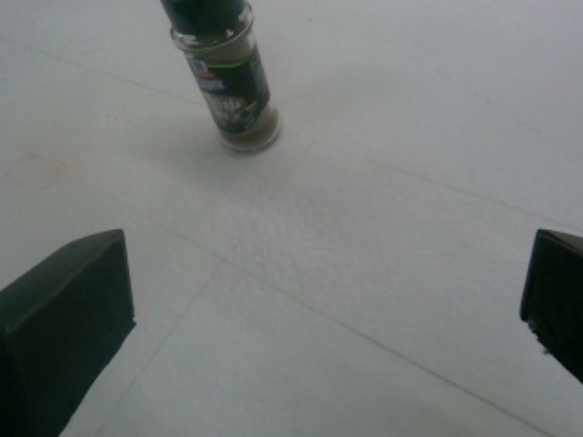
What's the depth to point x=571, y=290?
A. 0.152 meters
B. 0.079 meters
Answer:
B.
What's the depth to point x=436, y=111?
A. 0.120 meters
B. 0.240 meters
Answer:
B.
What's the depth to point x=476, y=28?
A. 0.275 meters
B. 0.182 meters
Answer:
A.
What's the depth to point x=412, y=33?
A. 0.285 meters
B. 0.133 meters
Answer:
A.
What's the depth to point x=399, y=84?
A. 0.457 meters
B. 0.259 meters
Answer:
B.
